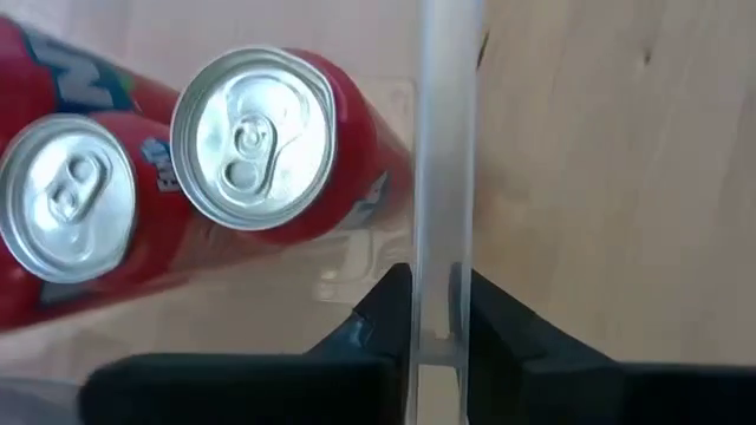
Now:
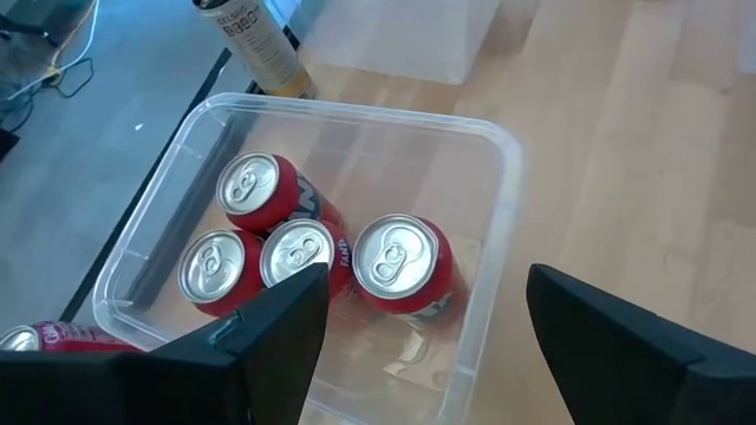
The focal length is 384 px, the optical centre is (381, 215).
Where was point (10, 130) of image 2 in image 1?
out of view
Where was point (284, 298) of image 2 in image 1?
on the gripper
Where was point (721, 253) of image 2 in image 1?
out of view
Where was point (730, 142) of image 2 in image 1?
out of view
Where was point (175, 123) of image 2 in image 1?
out of view
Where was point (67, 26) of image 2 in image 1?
out of view
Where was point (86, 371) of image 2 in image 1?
on the gripper
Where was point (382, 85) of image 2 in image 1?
out of view
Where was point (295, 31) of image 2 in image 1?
out of view
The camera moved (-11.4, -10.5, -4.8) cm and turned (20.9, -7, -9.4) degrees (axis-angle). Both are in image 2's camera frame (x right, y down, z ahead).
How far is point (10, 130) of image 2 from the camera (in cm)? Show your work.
Match in image 1: out of view, so can't triangulate
Depth by eye ~ 223.9 cm
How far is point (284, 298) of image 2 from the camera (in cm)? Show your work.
Match in image 1: it moves with the camera, so can't triangulate
Depth by eye ~ 8.1 cm
